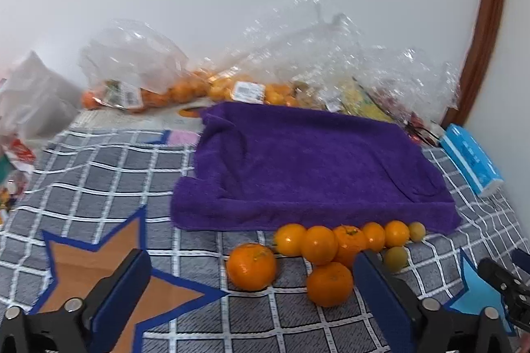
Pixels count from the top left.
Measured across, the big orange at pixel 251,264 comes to 0.041m.
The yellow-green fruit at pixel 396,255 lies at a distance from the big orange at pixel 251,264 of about 0.154m.
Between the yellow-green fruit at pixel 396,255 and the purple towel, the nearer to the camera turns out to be the yellow-green fruit.
